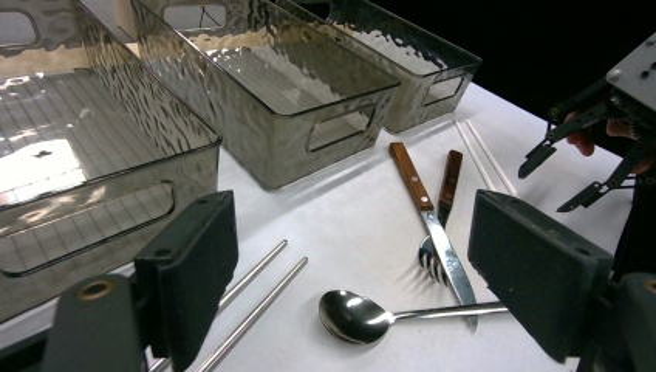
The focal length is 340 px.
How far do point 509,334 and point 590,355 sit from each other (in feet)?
0.654

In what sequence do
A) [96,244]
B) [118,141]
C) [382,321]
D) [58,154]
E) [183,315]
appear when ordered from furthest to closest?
[118,141]
[58,154]
[382,321]
[96,244]
[183,315]

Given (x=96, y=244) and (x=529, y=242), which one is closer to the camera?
(x=529, y=242)

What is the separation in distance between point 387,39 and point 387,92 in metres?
0.265

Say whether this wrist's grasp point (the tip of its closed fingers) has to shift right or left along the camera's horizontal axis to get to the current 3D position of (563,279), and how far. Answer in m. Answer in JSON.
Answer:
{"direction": "right", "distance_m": 0.039}

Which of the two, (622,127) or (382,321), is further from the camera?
(622,127)

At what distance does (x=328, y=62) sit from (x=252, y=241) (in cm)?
23.3

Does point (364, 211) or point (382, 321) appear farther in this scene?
point (364, 211)

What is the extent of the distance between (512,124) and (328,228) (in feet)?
1.216

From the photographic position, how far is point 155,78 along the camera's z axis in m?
0.238

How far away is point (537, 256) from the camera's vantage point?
7.5cm

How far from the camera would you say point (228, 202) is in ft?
0.302

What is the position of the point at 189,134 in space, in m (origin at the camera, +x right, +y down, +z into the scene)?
(-0.096, -0.036, 0.232)

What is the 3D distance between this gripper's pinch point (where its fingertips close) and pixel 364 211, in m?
0.183

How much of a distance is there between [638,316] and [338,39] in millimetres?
405

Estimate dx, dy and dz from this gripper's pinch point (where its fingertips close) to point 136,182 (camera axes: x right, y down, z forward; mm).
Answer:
(-109, -10, 61)

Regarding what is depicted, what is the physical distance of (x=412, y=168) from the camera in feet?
1.113

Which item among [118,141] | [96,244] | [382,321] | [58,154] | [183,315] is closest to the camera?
[183,315]

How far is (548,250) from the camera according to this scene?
0.235 ft

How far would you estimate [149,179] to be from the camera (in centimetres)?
17.9

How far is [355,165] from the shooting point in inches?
13.37

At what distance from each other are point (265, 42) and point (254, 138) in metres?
0.246

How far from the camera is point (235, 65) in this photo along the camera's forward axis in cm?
43.5

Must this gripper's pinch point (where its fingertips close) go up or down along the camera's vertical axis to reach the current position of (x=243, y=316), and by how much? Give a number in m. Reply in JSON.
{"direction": "down", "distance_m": 0.072}

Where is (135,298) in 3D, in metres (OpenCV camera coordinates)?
(-0.037, 0.022, 0.065)

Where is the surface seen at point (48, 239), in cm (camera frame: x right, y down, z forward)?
(-17.6, 3.3, 21.0)

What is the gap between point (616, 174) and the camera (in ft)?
0.925
